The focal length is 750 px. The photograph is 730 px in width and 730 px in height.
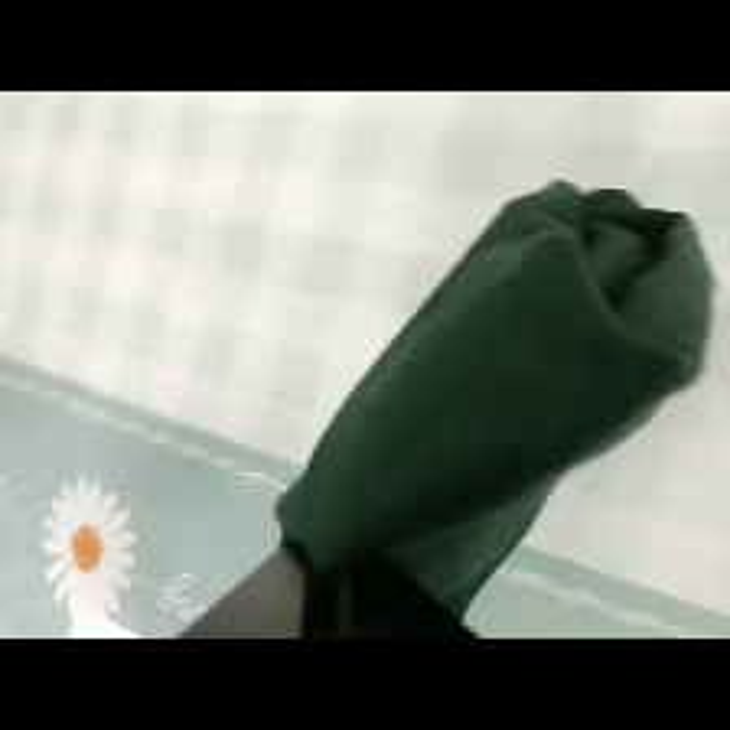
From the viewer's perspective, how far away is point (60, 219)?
0.684 m

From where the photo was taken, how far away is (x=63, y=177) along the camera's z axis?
0.678m

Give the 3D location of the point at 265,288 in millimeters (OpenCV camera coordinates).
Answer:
(-39, -88, 561)

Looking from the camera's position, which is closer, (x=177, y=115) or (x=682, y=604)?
(x=682, y=604)

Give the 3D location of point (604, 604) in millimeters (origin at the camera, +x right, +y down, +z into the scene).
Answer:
(167, 116, 434)

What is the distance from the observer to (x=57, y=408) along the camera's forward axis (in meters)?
0.699

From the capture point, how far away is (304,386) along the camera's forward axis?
21.49 inches

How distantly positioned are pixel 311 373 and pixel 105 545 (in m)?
0.265

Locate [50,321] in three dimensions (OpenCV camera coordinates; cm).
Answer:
(-25.0, -7.9, 70.1)

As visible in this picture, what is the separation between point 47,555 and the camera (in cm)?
70.7

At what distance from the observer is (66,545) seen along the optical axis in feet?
2.268

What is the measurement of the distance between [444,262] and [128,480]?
33.7 centimetres

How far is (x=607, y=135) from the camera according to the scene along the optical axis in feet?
1.383

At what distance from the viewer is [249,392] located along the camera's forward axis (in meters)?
0.575

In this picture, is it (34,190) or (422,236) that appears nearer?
(422,236)

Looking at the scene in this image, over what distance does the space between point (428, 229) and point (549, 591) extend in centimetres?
23.9

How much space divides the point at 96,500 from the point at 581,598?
423 millimetres

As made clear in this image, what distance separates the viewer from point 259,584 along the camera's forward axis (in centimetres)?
15.4

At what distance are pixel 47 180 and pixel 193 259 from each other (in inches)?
7.76

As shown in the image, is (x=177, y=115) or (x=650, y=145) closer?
(x=650, y=145)

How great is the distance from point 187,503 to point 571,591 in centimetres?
30.8
